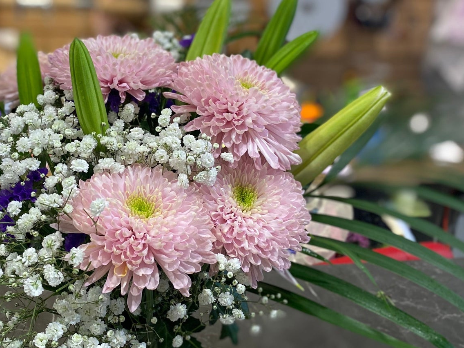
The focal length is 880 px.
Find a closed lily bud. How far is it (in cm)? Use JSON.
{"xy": [337, 134], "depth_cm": 66.1}
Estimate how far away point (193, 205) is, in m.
0.573
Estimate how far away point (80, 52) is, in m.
0.598
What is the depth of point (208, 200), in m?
0.592
